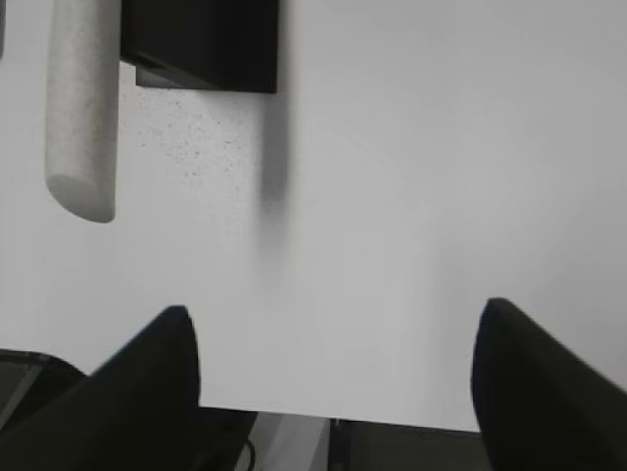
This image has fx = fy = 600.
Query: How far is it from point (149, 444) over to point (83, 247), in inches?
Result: approx 11.2 inches
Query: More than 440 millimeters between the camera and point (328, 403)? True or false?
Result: false
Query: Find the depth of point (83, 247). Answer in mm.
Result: Approximately 357 millimeters.
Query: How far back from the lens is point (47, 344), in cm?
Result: 36.7 centimeters.
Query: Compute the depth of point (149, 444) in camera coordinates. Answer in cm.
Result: That's 9.6 centimeters.
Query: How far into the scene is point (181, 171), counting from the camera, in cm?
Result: 34.6 centimeters from the camera.
